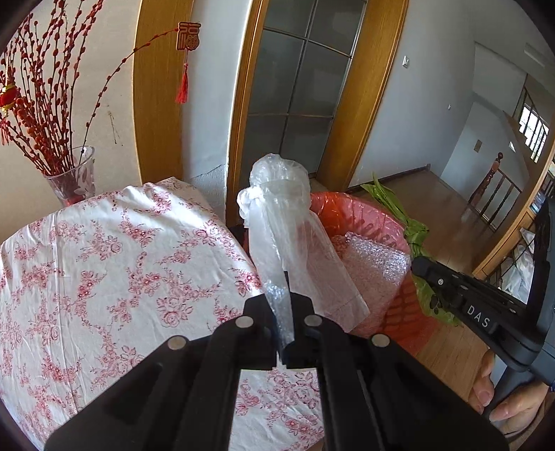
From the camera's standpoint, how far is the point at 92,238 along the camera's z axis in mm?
212

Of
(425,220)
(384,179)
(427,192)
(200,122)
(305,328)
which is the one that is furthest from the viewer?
(427,192)

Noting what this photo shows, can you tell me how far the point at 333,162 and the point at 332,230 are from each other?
1.345 m

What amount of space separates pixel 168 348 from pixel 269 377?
0.138 metres

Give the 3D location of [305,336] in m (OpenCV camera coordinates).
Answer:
(0.011, 0.044, 0.078)

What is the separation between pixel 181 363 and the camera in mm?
57

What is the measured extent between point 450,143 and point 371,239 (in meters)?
4.958

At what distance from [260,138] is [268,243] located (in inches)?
48.79

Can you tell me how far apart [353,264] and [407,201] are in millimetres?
2043

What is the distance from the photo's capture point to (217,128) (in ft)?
2.395

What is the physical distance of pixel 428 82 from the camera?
135.5cm

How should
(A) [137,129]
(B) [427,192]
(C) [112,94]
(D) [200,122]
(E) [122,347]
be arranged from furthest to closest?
(B) [427,192], (D) [200,122], (A) [137,129], (C) [112,94], (E) [122,347]

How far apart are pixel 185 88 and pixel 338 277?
42.6cm

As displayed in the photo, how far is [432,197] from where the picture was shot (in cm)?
232.3

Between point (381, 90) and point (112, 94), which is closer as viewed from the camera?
point (112, 94)

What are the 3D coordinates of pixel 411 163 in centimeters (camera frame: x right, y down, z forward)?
(173.2, -80.3, 233.9)

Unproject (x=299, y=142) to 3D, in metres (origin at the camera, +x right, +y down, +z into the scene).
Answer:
(0.158, -0.581, 1.447)

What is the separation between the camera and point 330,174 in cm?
166.2

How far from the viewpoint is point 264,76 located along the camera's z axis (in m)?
0.955

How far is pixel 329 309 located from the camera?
0.137 m

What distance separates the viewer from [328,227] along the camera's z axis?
1.256ft

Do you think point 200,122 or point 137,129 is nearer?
point 137,129

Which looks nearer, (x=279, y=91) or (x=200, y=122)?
(x=200, y=122)
